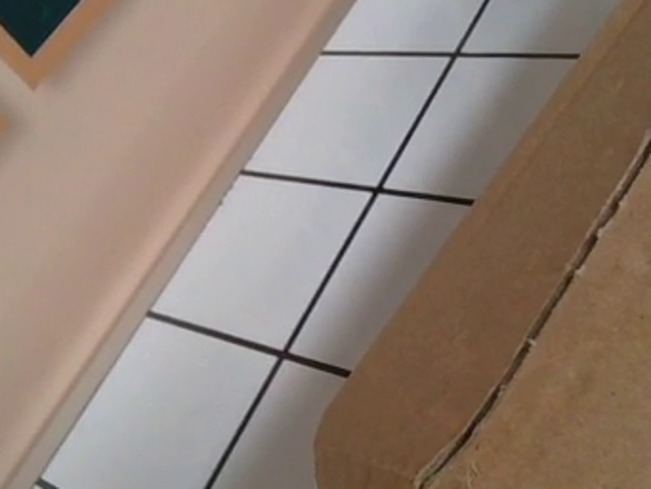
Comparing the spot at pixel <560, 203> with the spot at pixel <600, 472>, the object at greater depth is the spot at pixel <560, 203>.
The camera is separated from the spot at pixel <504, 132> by 37.6 cm.
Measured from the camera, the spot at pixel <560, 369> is 10.2 cm away.
